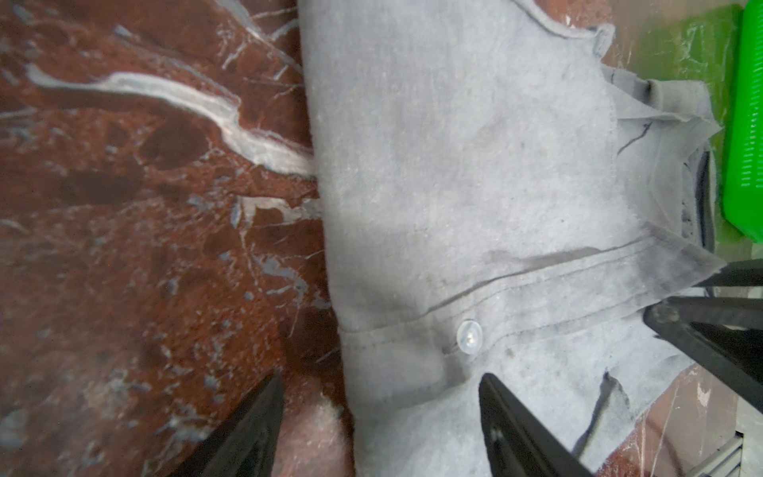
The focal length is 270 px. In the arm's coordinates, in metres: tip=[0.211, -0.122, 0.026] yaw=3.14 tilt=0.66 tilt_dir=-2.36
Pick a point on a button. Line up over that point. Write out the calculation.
Button: at (469, 336)
Where the gripper would land: (375, 389)
Gap right in the image ≈ 0.036 m
Gap up in the image ≈ 0.015 m
Image right, in the arm's axes = (cos(yaw), sin(yaw)) = (cos(3.14), sin(3.14)) = (-1.000, 0.002)
Image up, in the arm's axes = (-sin(yaw), cos(yaw)) = (-0.002, -1.000)
Move = gap right × image right + gap up × image up = 0.036 × (-1.000, 0.002) + 0.015 × (-0.002, -1.000) = (-0.036, -0.015) m
New position = tip + move = (0.211, -0.122) + (-0.036, -0.015) = (0.175, -0.137) m
Distance to move = √((-0.036)² + (-0.015)²) = 0.039 m
Already lined up (within 0.02 m)? 0.039 ≥ 0.02, so no
